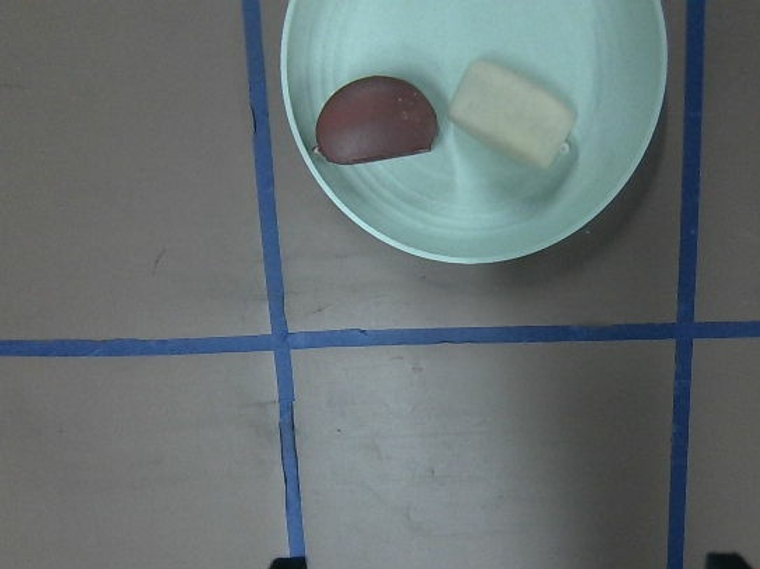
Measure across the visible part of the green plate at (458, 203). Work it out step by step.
Actual size ~ 18.9 cm
Edge pixels: (293, 131), (652, 131)
Apparent size = 652 - 293 = 359 px
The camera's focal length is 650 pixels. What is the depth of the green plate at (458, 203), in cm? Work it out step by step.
Depth = focal length * actual size / apparent size = 650 * 18.9 / 359 = 34.2 cm
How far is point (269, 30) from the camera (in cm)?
35.8
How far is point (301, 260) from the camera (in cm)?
38.2
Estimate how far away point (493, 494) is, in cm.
40.7
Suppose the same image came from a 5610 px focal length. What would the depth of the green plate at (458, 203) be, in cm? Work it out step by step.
Depth = focal length * actual size / apparent size = 5610 * 18.9 / 359 = 295.3 cm
